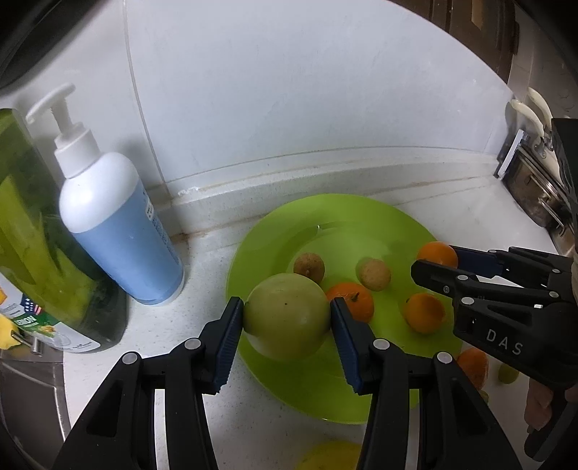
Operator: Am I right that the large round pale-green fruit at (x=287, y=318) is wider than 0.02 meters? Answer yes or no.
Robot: Yes
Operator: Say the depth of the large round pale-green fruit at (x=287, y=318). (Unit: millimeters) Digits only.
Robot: 93
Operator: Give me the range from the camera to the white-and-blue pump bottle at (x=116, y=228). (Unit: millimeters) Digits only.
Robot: 97
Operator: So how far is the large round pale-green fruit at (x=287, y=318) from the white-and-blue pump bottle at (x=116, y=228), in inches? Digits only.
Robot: 4.1
